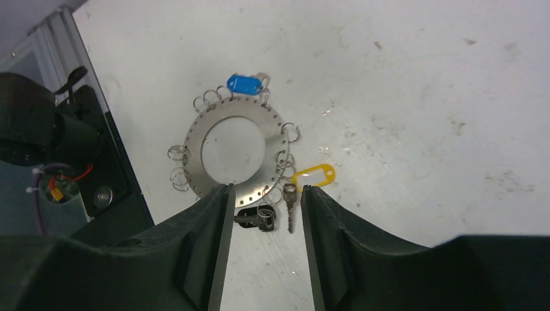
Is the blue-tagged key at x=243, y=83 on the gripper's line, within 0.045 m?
No.
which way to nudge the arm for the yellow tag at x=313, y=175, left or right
Pretty sure it's right.
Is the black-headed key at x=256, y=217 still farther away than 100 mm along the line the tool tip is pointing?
No.
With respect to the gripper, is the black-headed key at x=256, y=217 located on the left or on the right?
Looks like left.
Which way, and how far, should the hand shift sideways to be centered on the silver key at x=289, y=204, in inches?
Probably 0.8 in right.
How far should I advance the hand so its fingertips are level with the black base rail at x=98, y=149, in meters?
I'd say 0.173 m.
